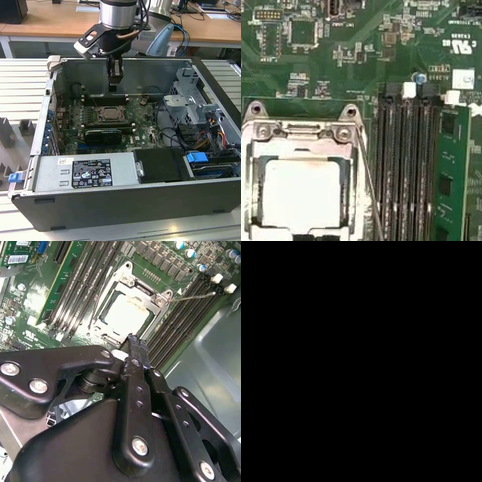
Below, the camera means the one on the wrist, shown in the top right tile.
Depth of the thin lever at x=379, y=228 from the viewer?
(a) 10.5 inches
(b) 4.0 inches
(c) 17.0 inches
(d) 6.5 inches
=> a
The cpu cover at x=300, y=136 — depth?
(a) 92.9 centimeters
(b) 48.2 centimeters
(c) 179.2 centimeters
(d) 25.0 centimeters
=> d
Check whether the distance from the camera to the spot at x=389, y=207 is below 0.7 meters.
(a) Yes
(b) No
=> a
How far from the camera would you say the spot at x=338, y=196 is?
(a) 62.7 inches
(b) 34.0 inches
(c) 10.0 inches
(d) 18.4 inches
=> c
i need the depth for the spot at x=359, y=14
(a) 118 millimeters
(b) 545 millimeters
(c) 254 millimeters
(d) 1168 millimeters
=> c
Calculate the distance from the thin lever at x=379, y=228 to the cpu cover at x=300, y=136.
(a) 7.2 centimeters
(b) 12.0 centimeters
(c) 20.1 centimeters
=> a
